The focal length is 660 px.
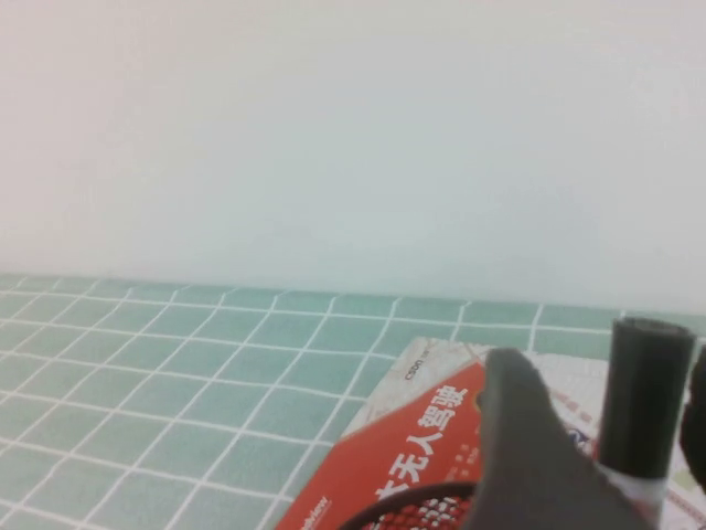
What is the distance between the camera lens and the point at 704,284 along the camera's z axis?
0.411 meters

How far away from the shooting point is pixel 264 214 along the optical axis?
524mm

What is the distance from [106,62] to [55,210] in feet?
0.574

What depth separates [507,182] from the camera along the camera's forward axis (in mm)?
430

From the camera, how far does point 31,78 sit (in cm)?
55.5

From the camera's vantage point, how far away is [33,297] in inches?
25.38

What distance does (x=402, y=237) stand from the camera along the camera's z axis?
48.3 cm

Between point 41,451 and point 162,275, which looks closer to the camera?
point 41,451

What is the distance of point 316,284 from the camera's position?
0.538 m

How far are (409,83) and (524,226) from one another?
120 mm

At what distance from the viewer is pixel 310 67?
44.3 centimetres

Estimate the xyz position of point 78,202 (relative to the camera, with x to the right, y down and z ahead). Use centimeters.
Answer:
(-23.9, -6.3, 60.6)

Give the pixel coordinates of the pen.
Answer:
[642,411]

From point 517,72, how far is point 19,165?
17.95 inches

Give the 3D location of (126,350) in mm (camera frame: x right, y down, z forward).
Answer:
(-167, 60, 513)

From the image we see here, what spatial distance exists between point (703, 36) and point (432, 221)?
19.2 cm

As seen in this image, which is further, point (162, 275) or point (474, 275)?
point (162, 275)

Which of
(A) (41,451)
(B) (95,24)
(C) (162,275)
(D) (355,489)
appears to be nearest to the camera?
(D) (355,489)
